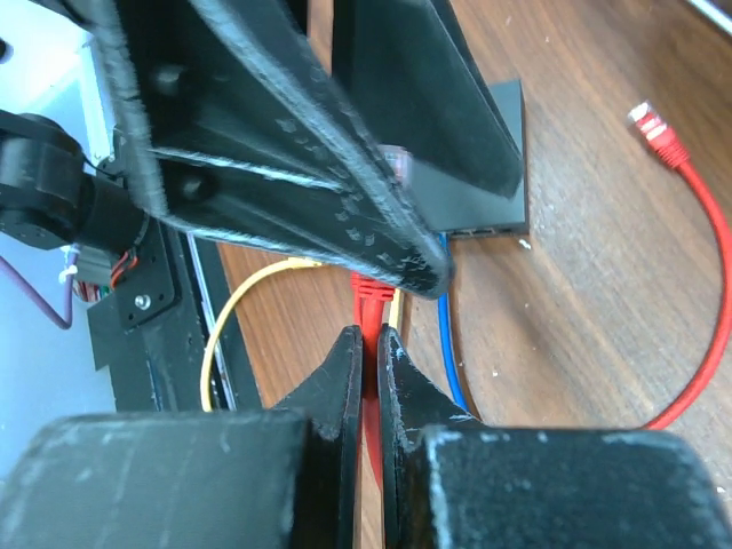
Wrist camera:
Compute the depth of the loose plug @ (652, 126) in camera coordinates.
~26 cm
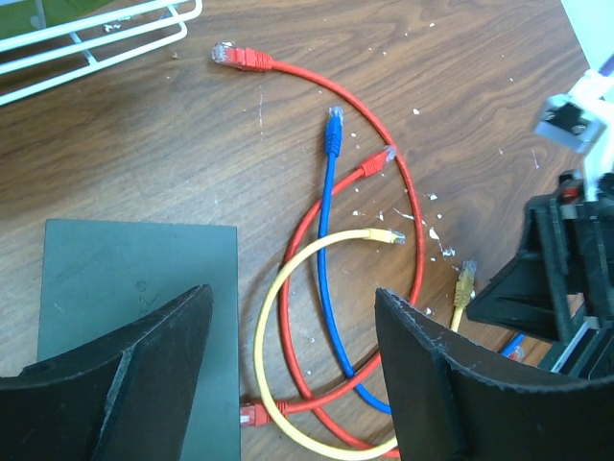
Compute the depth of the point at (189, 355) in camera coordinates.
~12 cm
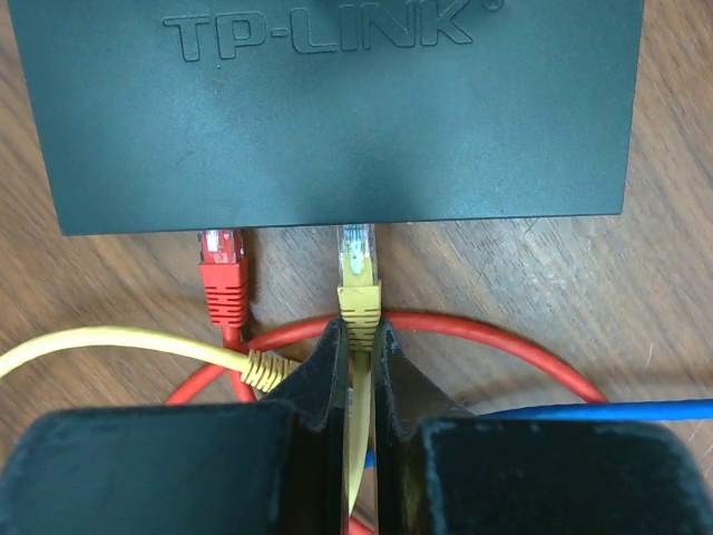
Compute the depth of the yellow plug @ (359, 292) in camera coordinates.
~14 cm
